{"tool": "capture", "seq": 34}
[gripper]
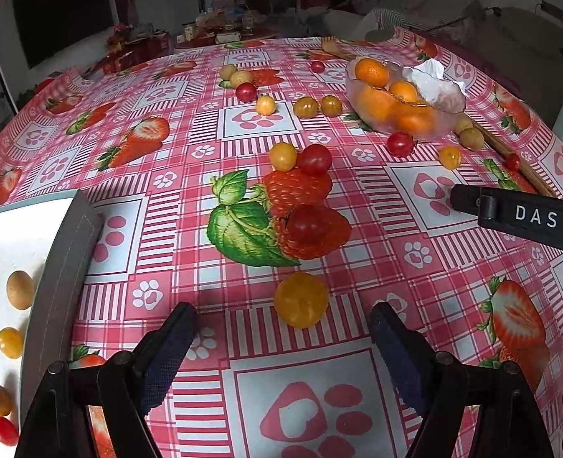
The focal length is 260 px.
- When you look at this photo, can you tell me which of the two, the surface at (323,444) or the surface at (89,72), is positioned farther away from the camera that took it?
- The surface at (89,72)
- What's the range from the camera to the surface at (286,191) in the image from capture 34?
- 0.171 metres
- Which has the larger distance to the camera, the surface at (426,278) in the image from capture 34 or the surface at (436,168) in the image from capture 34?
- The surface at (436,168) in the image from capture 34
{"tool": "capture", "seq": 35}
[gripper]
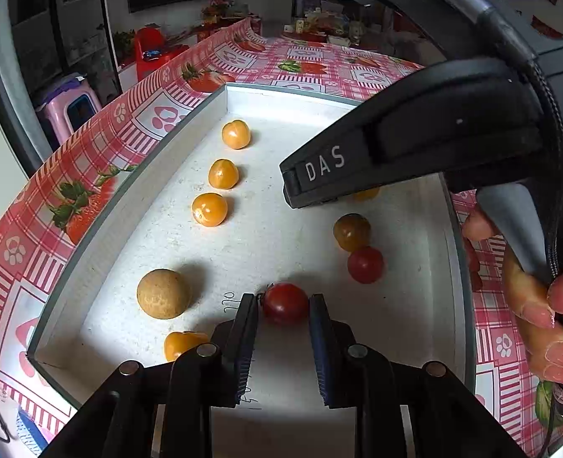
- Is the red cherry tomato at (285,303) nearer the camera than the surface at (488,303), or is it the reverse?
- The red cherry tomato at (285,303)
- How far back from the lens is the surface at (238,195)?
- 0.180 metres
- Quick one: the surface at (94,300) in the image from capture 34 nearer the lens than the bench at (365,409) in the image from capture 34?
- Nope
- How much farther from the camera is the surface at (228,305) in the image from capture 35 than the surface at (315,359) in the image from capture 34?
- 0.024 metres
